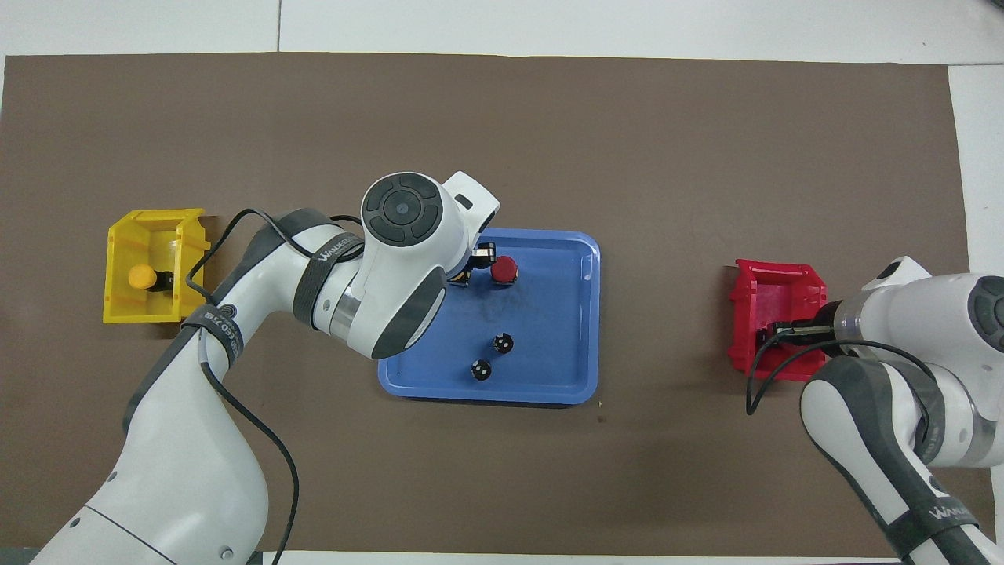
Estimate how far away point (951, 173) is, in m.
0.88
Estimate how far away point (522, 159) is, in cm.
88.2
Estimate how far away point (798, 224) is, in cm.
87.5
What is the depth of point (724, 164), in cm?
88.0
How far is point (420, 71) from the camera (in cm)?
89.1
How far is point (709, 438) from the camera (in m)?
0.83
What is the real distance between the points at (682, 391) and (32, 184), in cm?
110.4
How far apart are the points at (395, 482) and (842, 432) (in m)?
0.60
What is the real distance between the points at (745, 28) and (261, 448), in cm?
103.7
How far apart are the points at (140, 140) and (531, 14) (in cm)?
68.4
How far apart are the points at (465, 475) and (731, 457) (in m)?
0.41
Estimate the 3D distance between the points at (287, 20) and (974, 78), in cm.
115.7
